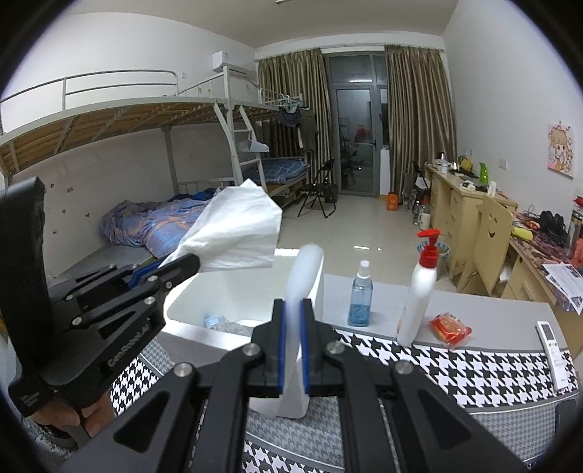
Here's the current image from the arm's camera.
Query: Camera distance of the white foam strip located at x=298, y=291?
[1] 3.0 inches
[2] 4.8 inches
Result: [2] 4.8 inches
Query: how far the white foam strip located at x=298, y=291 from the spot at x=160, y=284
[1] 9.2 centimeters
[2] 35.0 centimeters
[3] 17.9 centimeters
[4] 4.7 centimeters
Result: [1] 9.2 centimeters
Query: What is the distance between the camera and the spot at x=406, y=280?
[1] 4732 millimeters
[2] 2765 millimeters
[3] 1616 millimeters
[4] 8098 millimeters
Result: [3] 1616 millimeters
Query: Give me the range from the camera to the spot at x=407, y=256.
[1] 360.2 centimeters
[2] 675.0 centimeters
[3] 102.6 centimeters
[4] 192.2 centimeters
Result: [4] 192.2 centimeters
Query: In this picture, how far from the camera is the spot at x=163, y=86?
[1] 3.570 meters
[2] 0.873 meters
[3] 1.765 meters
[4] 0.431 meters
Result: [3] 1.765 meters
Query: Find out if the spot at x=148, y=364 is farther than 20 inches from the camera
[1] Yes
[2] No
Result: [2] No
